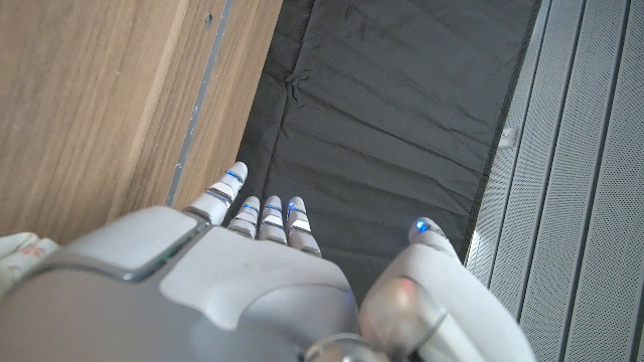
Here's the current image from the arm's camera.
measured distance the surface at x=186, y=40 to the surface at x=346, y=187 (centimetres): 55.0
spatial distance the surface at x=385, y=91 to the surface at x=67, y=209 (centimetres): 76.3
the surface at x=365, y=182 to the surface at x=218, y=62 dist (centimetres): 53.0
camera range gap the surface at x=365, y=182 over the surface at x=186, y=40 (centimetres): 51.2
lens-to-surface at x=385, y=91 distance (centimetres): 72.7
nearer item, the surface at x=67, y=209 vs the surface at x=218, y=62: surface at x=67, y=209
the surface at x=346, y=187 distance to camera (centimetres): 69.4
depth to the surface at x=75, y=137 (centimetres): 12.5
